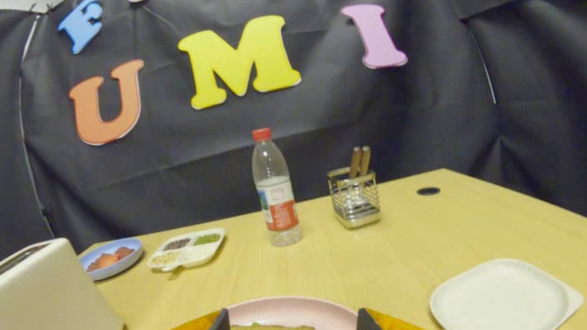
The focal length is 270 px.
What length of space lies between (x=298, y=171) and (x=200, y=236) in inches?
15.06

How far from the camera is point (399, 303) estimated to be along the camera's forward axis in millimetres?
233

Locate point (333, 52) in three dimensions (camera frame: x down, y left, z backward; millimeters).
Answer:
(-426, -124, -799)

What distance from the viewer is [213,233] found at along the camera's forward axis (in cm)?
57.3

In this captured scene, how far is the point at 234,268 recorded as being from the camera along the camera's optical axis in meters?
0.409

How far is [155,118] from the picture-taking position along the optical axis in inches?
30.78

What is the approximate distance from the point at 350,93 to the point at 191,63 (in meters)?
0.529

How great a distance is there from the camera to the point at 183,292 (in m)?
0.344

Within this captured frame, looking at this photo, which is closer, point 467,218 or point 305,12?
point 467,218

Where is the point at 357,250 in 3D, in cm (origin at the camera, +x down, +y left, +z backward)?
(15.1, -10.0, -39.3)

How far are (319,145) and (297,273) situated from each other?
53.6 cm

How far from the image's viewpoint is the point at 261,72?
2.634 feet

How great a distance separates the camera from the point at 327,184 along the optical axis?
0.840 metres

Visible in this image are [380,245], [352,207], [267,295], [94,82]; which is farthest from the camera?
[94,82]

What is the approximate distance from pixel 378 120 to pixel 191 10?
0.802 metres

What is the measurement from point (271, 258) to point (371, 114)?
2.032ft

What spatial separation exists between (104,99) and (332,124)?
803 mm

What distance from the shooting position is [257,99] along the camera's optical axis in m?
0.808

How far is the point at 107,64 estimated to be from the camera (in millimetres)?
742

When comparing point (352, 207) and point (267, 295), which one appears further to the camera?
point (352, 207)

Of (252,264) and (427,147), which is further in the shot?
(427,147)

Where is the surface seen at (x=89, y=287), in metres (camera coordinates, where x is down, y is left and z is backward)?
(0.153, 0.243, -0.211)

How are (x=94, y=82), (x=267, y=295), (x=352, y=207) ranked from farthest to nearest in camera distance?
(x=94, y=82) > (x=352, y=207) > (x=267, y=295)
